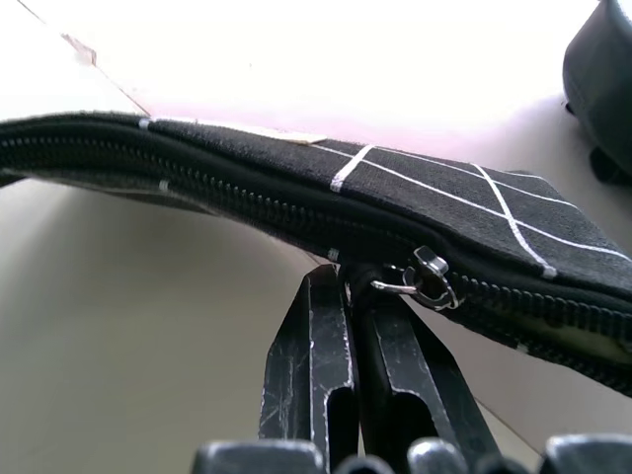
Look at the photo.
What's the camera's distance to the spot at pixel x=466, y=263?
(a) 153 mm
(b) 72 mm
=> (b)
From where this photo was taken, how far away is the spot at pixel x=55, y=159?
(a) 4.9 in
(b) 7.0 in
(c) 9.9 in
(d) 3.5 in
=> (d)
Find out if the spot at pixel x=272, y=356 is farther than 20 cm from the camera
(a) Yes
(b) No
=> (b)
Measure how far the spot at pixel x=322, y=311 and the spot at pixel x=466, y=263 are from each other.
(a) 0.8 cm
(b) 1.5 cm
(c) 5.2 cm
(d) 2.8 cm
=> (d)
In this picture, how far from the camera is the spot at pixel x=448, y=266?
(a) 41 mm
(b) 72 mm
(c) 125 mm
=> (b)
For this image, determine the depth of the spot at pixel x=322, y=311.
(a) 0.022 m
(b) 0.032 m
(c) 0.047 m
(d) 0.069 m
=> (d)
